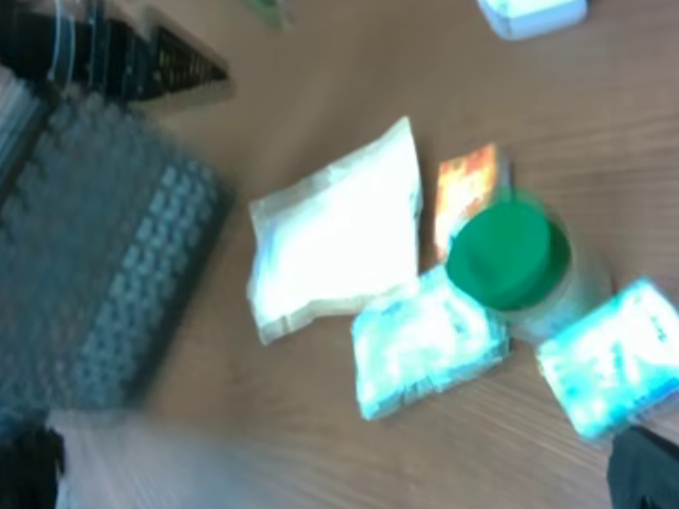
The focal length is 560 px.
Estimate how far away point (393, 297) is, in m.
0.409
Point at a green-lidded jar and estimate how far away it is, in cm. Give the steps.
Position in the image: (525, 268)
Edges: (470, 219), (579, 318)
Span in pixels = sqrt((579 - 470)**2 + (318 - 219)**2) = 147 px
Actual span ~ 8.2 cm
Distance from the camera = focal length * actual span / span in pixels = 560 * 8.2 / 147 = 31.2 cm
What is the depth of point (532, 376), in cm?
34.8
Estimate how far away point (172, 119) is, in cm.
108.1
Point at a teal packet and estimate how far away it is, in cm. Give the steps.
Position in the image: (628, 360)
Edges: (590, 314), (652, 406)
Span in pixels = sqrt((652 - 590)**2 + (406 - 314)**2) = 111 px
Actual span ~ 5.5 cm
Distance from the camera = focal length * actual span / span in pixels = 560 * 5.5 / 111 = 27.7 cm
